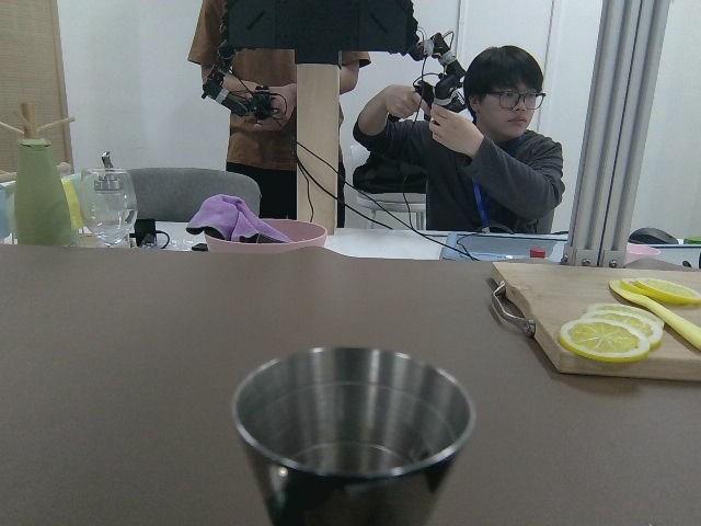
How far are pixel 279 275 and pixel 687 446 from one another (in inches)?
15.86

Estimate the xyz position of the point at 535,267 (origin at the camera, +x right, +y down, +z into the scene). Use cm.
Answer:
(20.4, 0.2, 56.5)

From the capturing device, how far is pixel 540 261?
25.03 inches

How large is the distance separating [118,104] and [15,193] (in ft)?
6.324

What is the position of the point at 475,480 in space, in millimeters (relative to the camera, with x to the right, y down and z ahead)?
(62, 106, 253)

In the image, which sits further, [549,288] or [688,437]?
[549,288]

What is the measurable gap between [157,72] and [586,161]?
227.6 centimetres

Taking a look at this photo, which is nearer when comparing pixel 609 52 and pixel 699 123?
pixel 609 52

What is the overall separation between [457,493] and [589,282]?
0.351 metres

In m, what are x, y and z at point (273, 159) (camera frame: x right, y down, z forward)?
(-0.250, -0.343, 1.641)

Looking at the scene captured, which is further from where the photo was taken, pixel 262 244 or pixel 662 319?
pixel 262 244

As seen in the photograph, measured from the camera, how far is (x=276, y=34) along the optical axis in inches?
44.83

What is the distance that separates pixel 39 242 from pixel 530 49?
2257 millimetres

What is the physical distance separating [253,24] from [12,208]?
24.91 inches

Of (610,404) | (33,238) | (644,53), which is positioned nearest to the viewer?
(610,404)

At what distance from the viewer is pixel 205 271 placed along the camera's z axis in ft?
1.890

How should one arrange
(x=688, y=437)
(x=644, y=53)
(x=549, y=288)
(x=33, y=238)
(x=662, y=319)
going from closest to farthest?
(x=688, y=437) < (x=662, y=319) < (x=549, y=288) < (x=644, y=53) < (x=33, y=238)

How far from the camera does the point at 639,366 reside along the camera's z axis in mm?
354

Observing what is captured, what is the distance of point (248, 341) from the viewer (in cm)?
40.0

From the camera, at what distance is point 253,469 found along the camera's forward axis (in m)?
0.096

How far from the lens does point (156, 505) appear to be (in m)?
0.229

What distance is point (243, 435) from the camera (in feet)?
0.304

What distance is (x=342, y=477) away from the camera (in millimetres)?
81
